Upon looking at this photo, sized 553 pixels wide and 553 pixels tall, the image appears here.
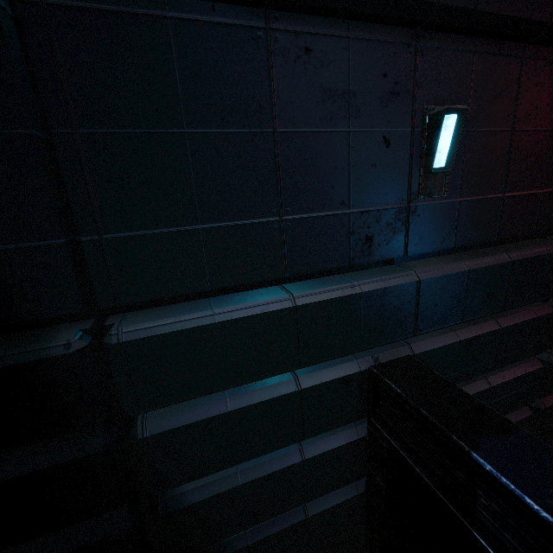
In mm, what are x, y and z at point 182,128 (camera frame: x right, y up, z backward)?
(-735, 1162, -2168)

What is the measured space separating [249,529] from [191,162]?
13.3 feet

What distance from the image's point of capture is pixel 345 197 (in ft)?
9.11

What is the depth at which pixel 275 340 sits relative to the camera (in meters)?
2.66

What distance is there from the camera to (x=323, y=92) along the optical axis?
8.06 ft

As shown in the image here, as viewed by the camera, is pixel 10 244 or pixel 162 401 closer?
pixel 10 244

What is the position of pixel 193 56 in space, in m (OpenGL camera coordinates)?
(-0.62, 1.65, -2.08)

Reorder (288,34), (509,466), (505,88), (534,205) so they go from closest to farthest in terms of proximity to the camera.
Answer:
(509,466), (288,34), (505,88), (534,205)

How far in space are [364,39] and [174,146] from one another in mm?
1940

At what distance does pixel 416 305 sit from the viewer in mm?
3162

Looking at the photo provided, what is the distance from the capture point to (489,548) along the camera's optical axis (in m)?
2.01

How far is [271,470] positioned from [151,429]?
1434 millimetres

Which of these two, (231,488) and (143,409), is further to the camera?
(231,488)

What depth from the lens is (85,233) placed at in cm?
212

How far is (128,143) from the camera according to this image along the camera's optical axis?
207 centimetres

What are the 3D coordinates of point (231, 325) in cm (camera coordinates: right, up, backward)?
(-41, -44, -247)

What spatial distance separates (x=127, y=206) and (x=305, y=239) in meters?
1.58

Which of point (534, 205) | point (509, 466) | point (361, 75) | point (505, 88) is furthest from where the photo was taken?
point (534, 205)

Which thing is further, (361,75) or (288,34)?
(361,75)

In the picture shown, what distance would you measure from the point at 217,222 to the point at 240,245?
11.6 inches

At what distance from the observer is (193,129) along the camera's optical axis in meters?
2.19

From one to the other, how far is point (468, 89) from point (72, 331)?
4501mm

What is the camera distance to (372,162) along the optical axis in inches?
110
